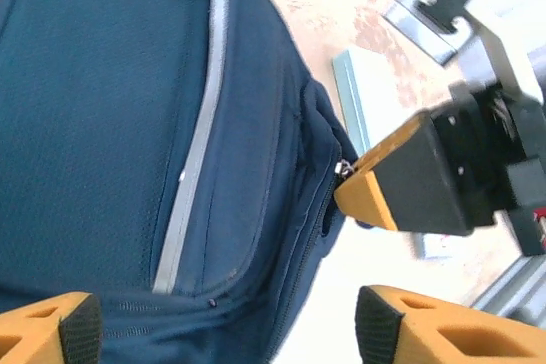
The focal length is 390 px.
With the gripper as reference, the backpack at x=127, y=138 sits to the left.
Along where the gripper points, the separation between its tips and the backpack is 110 millimetres.
